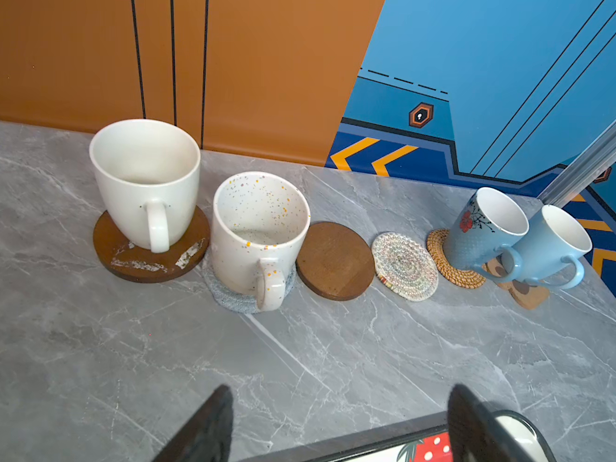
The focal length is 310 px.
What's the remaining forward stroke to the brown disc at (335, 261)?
Approx. 27.8 centimeters

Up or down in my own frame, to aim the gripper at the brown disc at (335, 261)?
Down

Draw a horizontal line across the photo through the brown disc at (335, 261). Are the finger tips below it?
Yes

